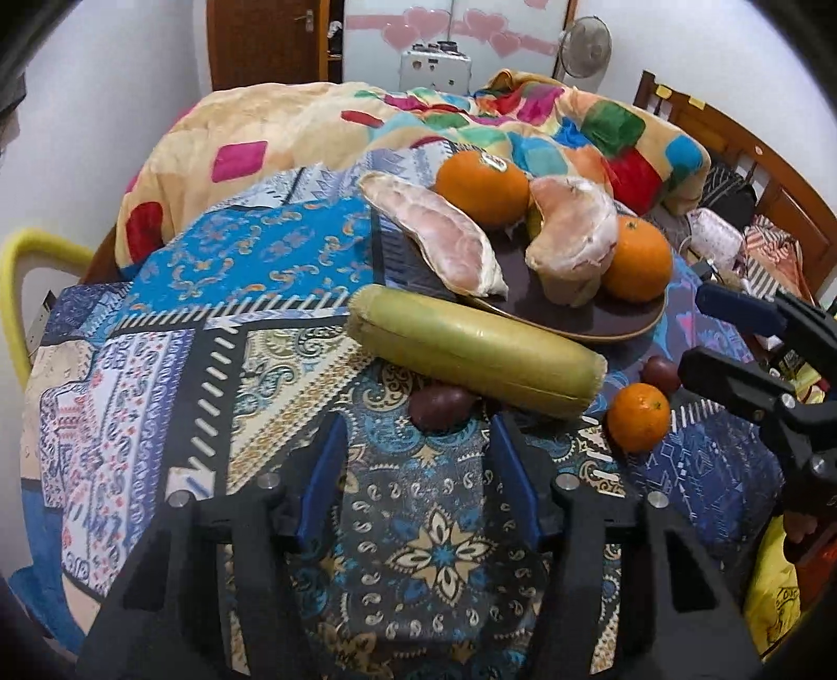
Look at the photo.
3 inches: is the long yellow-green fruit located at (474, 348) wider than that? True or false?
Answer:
false
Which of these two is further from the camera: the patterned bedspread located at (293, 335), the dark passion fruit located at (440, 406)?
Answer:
the patterned bedspread
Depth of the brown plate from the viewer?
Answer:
around 6.5 inches
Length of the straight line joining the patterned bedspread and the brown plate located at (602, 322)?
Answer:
around 6.8 inches
